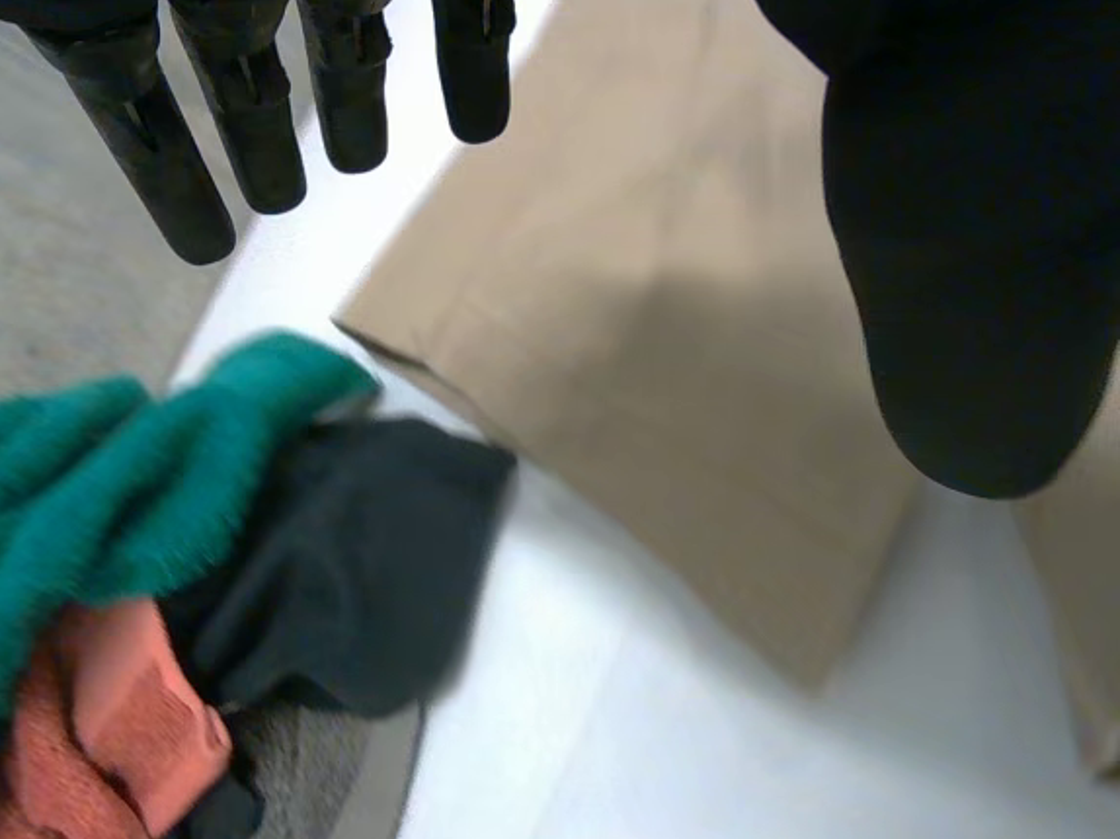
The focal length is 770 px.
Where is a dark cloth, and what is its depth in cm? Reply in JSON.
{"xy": [360, 576], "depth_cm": 24.1}
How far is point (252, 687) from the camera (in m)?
0.246
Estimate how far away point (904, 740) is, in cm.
15.9
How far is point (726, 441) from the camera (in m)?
0.215
